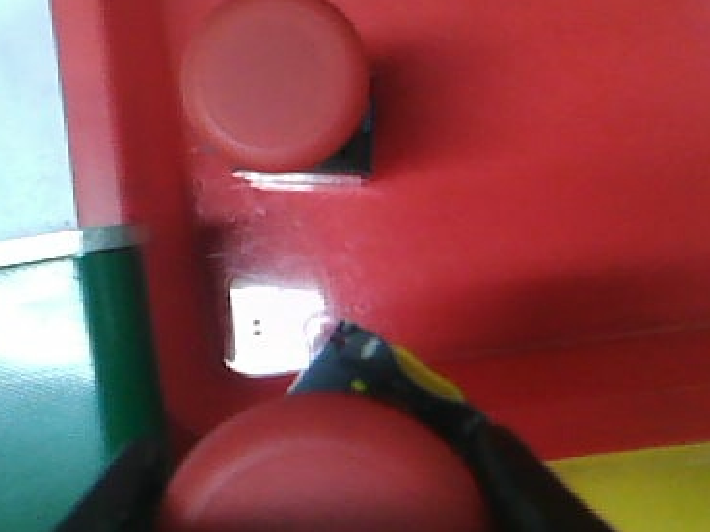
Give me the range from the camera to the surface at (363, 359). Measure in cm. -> 11.2 centimetres
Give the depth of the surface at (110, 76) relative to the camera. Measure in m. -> 0.238 metres
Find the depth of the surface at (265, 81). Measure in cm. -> 19.0 centimetres
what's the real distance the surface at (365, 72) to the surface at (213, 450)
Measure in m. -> 0.115 metres
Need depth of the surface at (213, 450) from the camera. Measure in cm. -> 9.6 centimetres
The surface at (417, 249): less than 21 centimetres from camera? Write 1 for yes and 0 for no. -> 0
